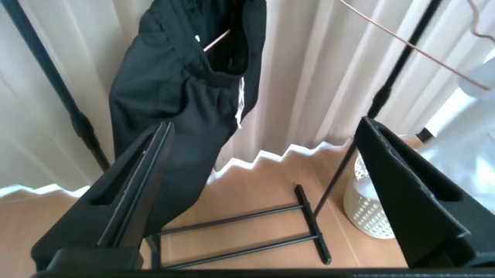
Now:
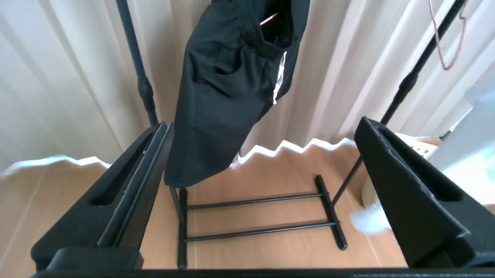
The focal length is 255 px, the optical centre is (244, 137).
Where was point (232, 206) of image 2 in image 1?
[209, 227]
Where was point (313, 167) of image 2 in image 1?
[292, 176]
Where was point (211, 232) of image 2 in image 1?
[188, 258]
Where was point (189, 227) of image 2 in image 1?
[164, 255]
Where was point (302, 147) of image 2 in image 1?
[280, 156]
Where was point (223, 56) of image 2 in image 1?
[166, 94]
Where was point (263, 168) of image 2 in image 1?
[241, 182]
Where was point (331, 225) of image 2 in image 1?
[314, 238]
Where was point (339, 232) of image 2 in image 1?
[322, 245]
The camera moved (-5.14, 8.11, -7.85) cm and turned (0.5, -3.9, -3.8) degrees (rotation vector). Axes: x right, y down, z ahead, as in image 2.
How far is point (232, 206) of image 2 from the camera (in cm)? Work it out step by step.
Same point in image 1: (209, 227)
Lens distortion: small
Corrected for the turn = (209, 227) rotated by (-0.5, 3.9, 3.8) degrees = (221, 227)
Shift in y = 227 - 206 = 21 px
Pixels from centre = 227 - 137 = 90 px
Depth = (focal length * move down - pixels from centre * move ahead) / shift = (255 * 8.11 - 90 * (-7.85)) / 21 = (2068.05 - (-706.5)) / 21 = 2774.55 / 21 = 132.1 cm
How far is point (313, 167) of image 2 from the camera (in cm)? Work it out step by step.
Same point in image 1: (292, 176)
Lens distortion: small
Corrected for the turn = (292, 176) rotated by (-0.5, 3.9, 3.8) degrees = (307, 183)
Shift in y = 183 - 167 = 16 px
Pixels from centre = 183 - 137 = 46 px
Depth = (focal length * move down - pixels from centre * move ahead) / shift = (255 * 8.11 - 46 * (-7.85)) / 16 = (2068.05 - (-361.1)) / 16 = 2429.15 / 16 = 151.8 cm
